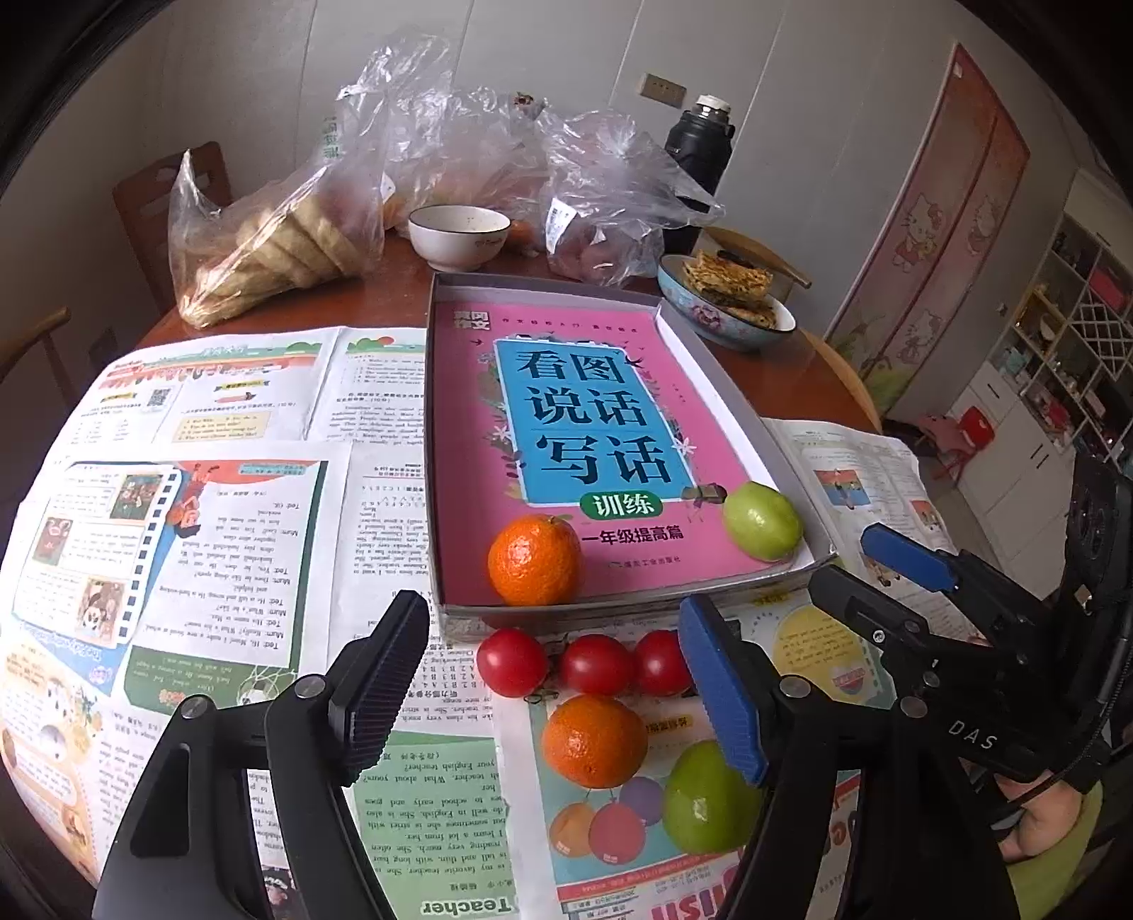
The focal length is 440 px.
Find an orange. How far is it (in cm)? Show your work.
Pixel: (535, 561)
Endpoints: (486, 560), (581, 560)
Apparent span = 581 - 486 = 95 px
True span ≈ 3.9 cm
Depth = focal length × true span / apparent span = 440 × 3.9 / 95 = 18.1 cm
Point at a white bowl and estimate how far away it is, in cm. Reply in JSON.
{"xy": [459, 236], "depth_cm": 37.7}
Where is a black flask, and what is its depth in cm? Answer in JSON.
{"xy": [698, 153], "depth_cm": 48.6}
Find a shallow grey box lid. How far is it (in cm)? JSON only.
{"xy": [744, 418], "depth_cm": 30.7}
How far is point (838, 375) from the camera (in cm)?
55.9
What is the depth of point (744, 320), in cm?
40.4
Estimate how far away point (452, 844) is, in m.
0.127
